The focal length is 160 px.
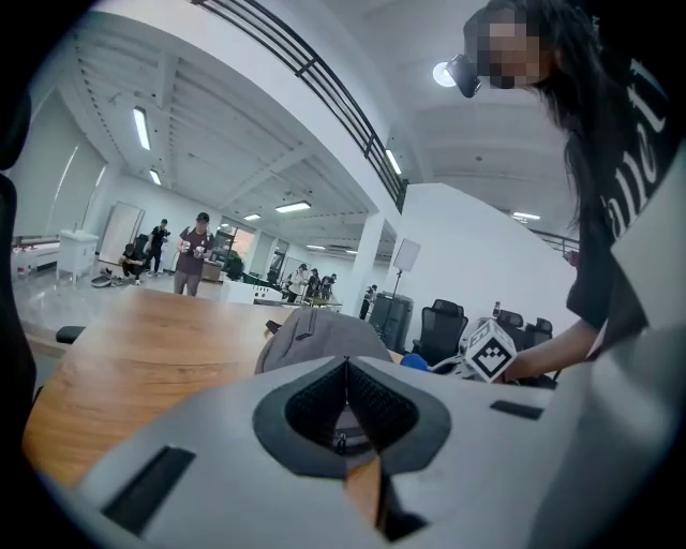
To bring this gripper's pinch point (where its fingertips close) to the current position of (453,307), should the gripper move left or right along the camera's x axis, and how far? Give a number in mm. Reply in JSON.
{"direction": "right", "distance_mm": 1392}

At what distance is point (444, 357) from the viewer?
1.746m

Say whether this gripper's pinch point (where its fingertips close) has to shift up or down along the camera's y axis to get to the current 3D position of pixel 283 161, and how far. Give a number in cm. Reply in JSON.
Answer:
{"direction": "up", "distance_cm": 179.3}

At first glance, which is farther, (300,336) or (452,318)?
(452,318)

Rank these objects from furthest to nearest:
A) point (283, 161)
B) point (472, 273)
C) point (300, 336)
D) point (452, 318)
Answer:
point (472, 273), point (283, 161), point (452, 318), point (300, 336)

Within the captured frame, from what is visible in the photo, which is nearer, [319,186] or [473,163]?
[319,186]

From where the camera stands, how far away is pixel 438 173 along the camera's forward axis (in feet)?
15.062

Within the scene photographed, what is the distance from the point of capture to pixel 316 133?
138.5 cm

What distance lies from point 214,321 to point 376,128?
3.910 meters

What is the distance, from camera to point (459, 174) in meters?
4.311

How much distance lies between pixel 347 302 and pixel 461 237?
2.540 m

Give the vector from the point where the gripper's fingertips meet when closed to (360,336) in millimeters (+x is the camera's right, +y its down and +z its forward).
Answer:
(28, 91, 258)

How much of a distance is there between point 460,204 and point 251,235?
20.664 feet

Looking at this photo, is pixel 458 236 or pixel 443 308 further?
pixel 458 236

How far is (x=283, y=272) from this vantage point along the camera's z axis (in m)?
5.305

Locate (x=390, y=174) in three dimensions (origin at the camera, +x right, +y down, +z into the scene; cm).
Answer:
(99.2, -222.2, 314.6)

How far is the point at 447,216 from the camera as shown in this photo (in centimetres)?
293.8

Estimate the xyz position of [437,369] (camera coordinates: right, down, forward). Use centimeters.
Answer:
(20.5, 20.9, 30.0)

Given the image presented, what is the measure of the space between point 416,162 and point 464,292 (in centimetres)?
383.6

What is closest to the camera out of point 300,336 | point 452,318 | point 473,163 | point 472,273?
point 300,336

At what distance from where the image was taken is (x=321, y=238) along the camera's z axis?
5.181m

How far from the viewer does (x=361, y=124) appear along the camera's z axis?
205.8 centimetres

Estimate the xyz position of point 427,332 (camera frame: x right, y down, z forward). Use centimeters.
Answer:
(102.6, 72.8, 184.4)

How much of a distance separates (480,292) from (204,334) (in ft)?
11.413

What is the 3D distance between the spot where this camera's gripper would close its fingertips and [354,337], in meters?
0.256

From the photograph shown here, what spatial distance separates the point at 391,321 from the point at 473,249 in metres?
2.124

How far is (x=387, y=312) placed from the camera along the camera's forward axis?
2.246 m
